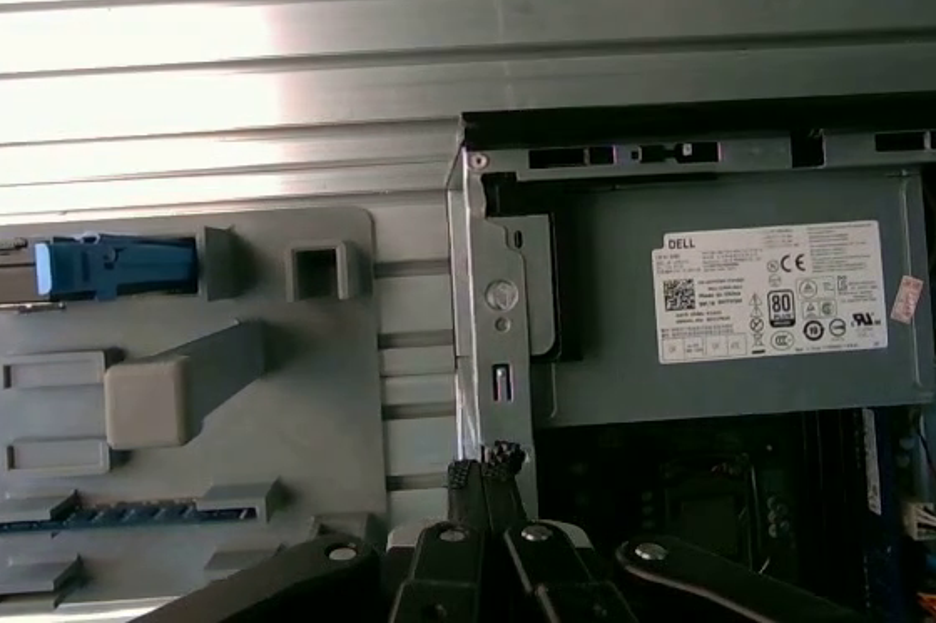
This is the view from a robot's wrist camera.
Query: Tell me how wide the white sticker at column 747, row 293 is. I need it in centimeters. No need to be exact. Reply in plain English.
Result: The white sticker at column 747, row 293 has a width of 4 centimeters.
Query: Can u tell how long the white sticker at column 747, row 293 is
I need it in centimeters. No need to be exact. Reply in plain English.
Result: Based on the photo, the length of the white sticker at column 747, row 293 is estimated at 8 centimeters.
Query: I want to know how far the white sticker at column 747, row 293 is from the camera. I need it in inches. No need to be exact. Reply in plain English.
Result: The distance from the camera to the white sticker at column 747, row 293 is 9 inches.
